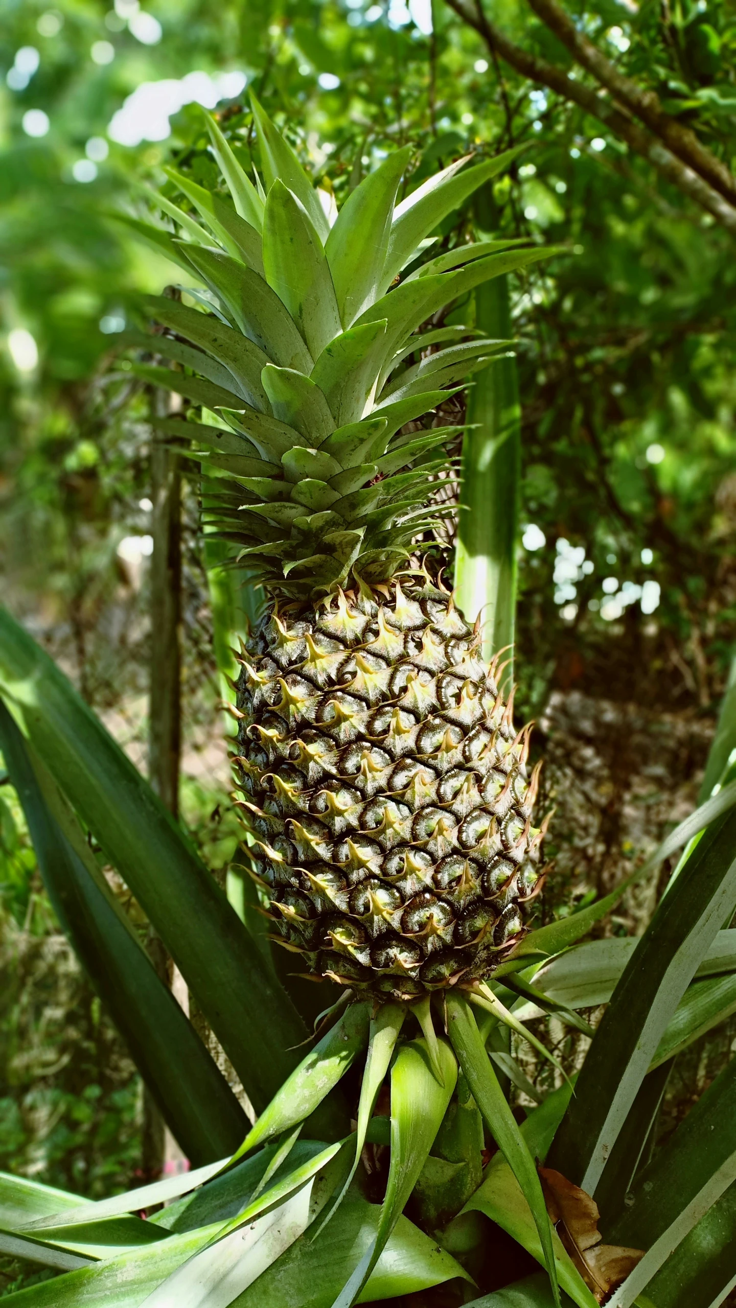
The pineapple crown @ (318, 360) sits 41.8 cm from the camera.
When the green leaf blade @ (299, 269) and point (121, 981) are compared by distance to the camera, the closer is the green leaf blade @ (299, 269).
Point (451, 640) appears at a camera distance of 44.1 cm.
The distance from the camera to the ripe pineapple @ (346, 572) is 44.0 cm.
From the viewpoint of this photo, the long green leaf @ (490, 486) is 54.5 cm away.
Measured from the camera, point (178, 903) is 48.2 cm away.
